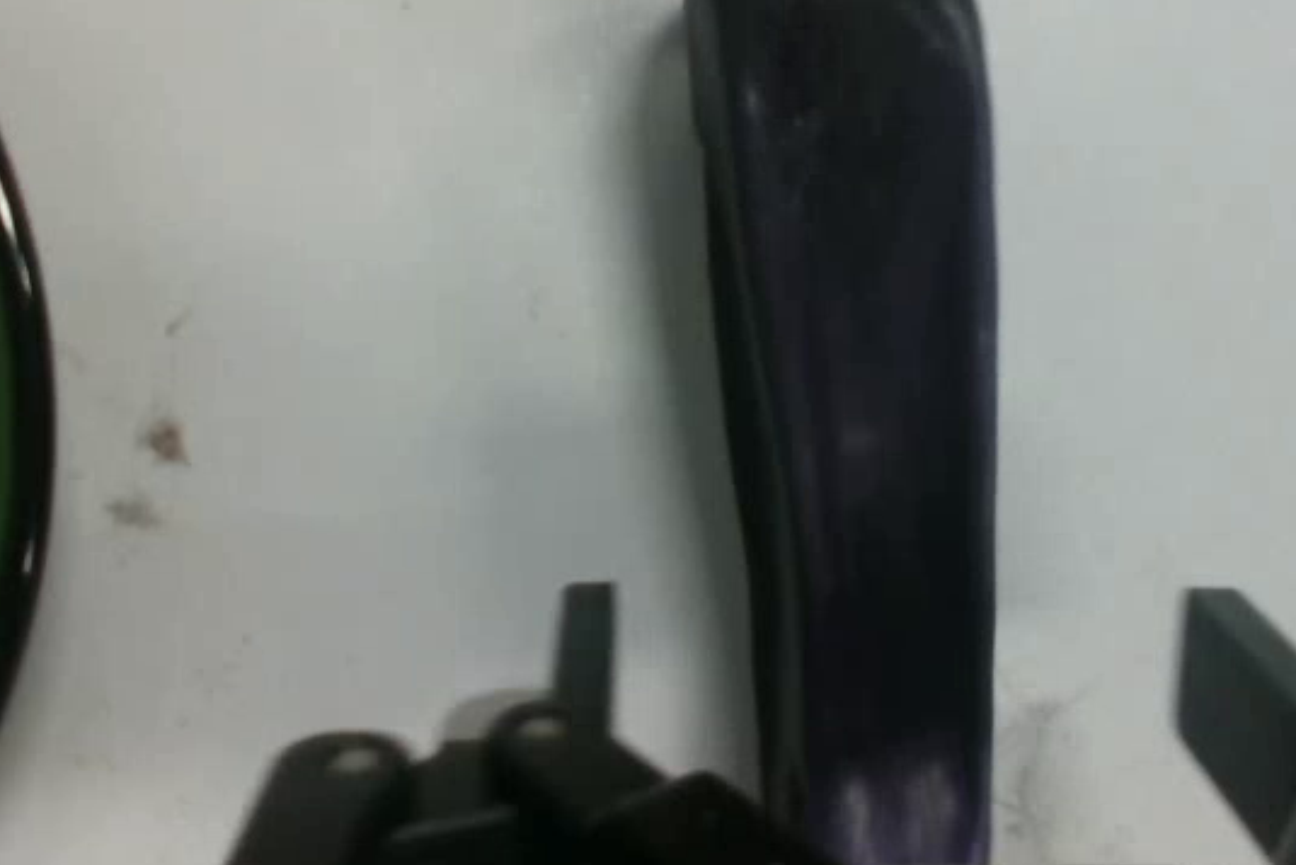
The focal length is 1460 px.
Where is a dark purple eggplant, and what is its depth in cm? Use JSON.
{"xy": [839, 86], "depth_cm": 21.0}
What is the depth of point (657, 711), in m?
0.228
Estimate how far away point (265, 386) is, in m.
0.228
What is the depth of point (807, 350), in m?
0.210
